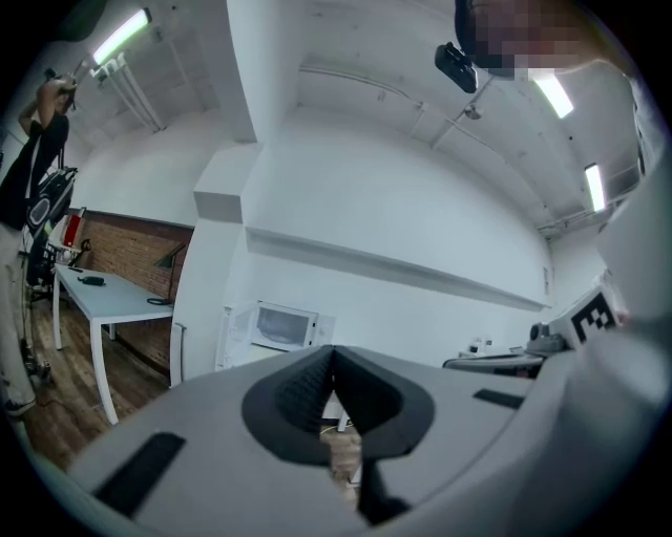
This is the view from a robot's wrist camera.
- What depth would a depth sensor at the camera report for the microwave at (x=280, y=325)? No need to be exact.
- 887 mm.
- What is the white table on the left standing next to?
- The white table is standing next to a brick-patterned section of wall.
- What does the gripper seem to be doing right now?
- It's hard to say, as the gripper isn't clearly holding or working on anything.
- Tell me the distance from the camera to the point at (x=419, y=146). No need to be exact.
- 1440 mm.
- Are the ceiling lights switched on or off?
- The ceiling lights are switched on.
- Please identify which of the point at (x=455, y=201) and the point at (x=253, y=287) is nearest the camera.
- The point at (x=253, y=287).
